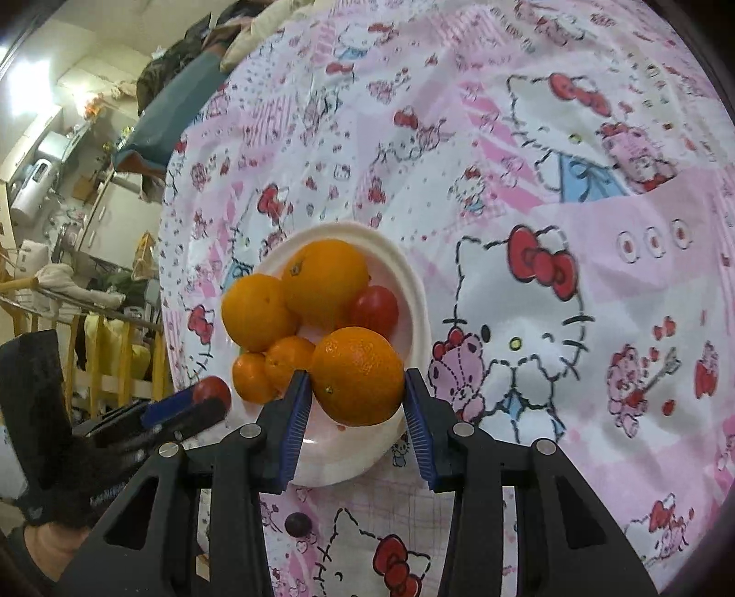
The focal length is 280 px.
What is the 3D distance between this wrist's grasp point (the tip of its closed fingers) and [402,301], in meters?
0.064

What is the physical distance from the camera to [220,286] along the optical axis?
29.7 centimetres

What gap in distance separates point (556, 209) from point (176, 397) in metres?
0.277

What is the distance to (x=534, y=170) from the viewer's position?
139 mm

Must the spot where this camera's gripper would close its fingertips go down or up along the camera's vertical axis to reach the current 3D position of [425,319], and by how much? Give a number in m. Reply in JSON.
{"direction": "up", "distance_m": 0.029}

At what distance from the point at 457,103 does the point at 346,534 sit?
0.356m

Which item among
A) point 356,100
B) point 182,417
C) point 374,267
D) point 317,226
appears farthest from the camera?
point 356,100

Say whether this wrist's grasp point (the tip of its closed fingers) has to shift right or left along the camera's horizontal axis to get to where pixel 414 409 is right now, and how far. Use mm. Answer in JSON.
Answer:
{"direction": "right", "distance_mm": 19}

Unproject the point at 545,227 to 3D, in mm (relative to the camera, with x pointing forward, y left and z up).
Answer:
(128, -105, 44)

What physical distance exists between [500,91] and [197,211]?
0.408 metres

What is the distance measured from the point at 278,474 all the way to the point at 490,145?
0.218 meters

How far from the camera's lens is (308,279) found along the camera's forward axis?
6.87 inches

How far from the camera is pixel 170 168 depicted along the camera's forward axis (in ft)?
1.191

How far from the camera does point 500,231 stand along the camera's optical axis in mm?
145

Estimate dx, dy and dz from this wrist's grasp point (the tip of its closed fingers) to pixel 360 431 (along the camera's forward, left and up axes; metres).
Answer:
(0.042, -0.002, -0.045)

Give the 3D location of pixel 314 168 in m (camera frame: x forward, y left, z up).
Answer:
(0.251, 0.041, 0.134)

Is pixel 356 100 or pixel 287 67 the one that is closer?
pixel 356 100

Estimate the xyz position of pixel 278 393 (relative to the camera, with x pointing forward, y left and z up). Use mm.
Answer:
(220, 64, -72)

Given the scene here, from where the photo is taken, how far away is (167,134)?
1.161 ft

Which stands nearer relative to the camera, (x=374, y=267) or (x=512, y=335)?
(x=512, y=335)

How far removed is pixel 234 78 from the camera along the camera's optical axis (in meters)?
0.364

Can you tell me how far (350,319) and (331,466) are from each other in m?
0.098

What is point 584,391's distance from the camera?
107 millimetres

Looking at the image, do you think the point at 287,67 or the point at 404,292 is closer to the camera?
the point at 404,292

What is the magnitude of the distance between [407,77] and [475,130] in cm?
13.6

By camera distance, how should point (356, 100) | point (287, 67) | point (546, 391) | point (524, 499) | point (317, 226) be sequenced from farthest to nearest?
1. point (287, 67)
2. point (356, 100)
3. point (317, 226)
4. point (546, 391)
5. point (524, 499)

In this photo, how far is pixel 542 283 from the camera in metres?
0.127
